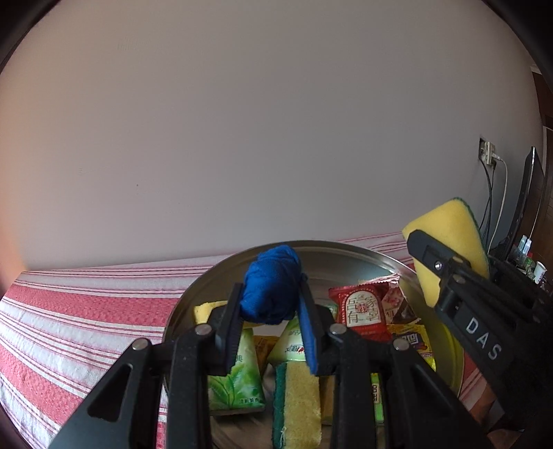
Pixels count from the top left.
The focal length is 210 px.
1. Find out if the balled-up blue cloth at (271,285) is farther than 26 centimetres from the camera
True or false?
false
2. What depth does the camera see point (355,323) at?
Somewhere near 15.4 centimetres.
3. Can you tell me whether point (321,337) or the red packet at (362,307) is closer to the camera?
Point (321,337) is closest.
4. Length of the straight line joining the round metal tray at (346,250) and the red packet at (362,307)?
About 12.3 centimetres apart.
5. Would you say the round metal tray at (346,250) sits under 60 centimetres away from the camera? True or false?
true
6. How far is the balled-up blue cloth at (271,285) away from point (330,364)?
Straight line: 5.1 centimetres.
7. Find the depth of point (99,267).
Looks like 35.2 centimetres.
